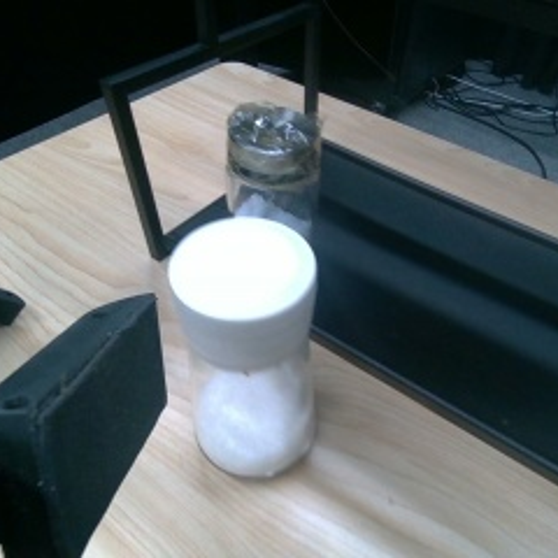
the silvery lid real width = 50 millimeters.
